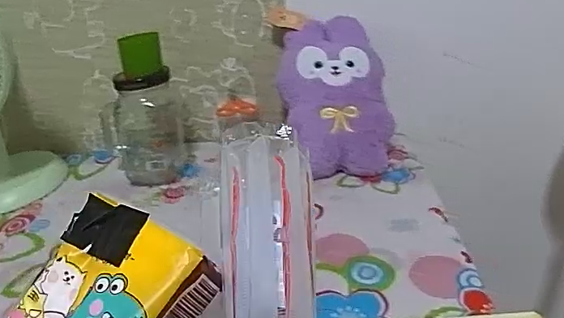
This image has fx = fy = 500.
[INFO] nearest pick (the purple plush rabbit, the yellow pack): the yellow pack
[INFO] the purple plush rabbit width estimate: 12.2 centimetres
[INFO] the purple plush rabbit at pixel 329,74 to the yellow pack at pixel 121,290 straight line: 51.7 centimetres
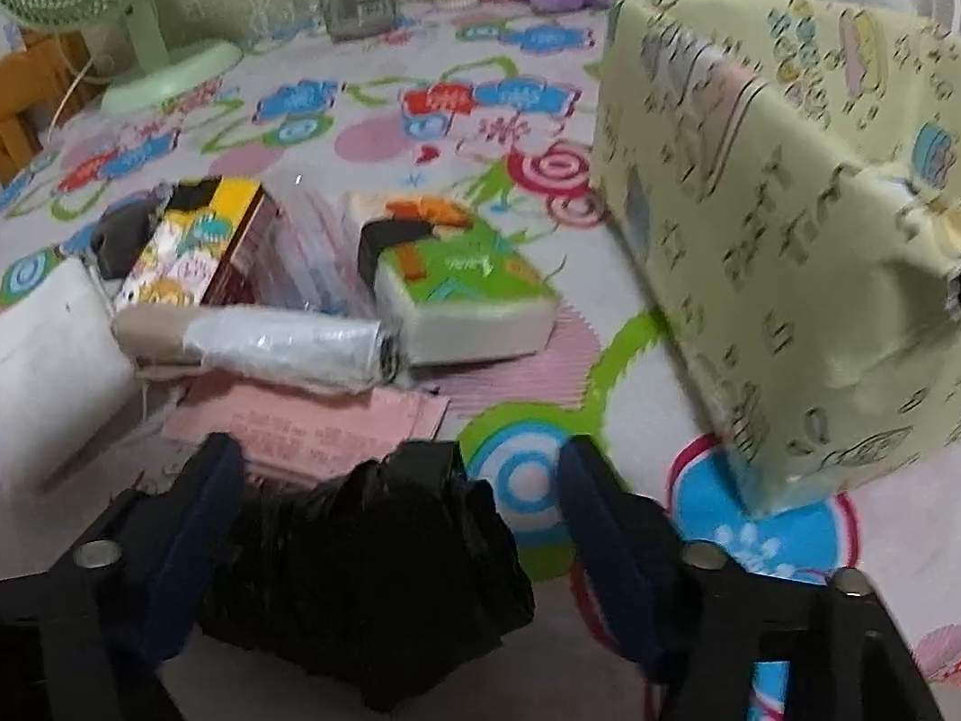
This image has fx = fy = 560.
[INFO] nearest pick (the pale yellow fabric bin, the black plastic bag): the pale yellow fabric bin
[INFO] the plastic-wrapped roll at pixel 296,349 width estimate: 2.3 centimetres
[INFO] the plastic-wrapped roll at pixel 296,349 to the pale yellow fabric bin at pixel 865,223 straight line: 14.5 centimetres
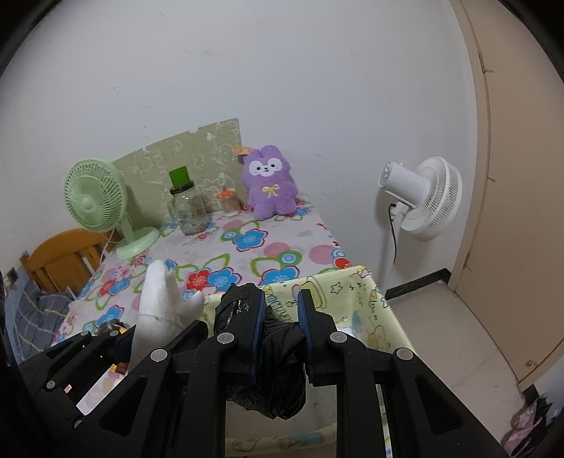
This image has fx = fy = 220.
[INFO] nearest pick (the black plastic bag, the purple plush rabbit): the black plastic bag
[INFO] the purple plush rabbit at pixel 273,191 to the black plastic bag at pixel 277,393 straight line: 51.4 centimetres
